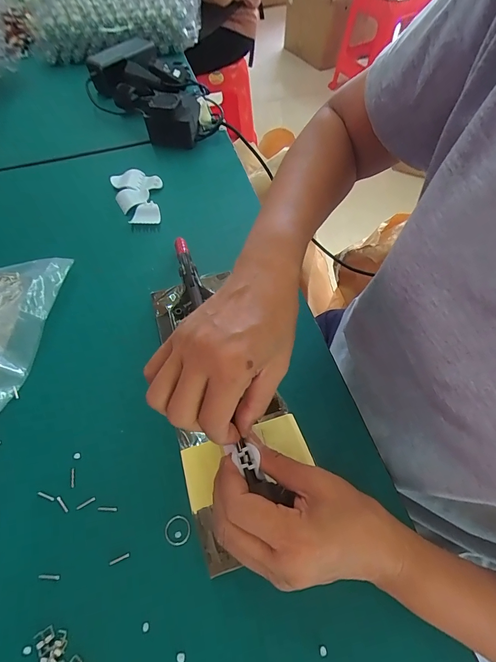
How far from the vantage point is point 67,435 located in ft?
1.042

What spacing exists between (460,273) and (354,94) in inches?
8.50

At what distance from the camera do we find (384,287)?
0.252m

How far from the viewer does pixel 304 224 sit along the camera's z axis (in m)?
0.264

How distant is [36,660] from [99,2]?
3.197 feet

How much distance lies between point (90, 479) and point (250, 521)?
0.549 ft

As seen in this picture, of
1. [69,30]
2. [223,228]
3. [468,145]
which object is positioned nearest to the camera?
[468,145]

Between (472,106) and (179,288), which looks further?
(179,288)

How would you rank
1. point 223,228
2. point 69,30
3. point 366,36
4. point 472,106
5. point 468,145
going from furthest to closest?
point 366,36, point 69,30, point 223,228, point 472,106, point 468,145

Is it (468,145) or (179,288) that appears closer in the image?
(468,145)

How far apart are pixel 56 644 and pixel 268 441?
8.22 inches

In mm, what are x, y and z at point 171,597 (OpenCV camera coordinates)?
(-58, 201, 251)

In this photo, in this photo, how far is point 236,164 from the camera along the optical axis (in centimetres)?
52.8

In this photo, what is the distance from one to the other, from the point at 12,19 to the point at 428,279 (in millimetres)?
1028

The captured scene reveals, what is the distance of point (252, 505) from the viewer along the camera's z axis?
0.690ft

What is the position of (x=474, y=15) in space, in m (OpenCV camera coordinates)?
(0.142, -0.198, 0.209)

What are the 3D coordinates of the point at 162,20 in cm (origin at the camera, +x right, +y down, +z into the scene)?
(-17.1, -62.5, 67.3)

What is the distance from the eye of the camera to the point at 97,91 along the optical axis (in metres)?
0.599

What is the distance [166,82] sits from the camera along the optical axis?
576 mm

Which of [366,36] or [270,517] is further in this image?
[366,36]

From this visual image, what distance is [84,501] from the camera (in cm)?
28.7

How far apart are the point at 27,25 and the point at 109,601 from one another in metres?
1.047

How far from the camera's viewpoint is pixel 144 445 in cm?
30.9
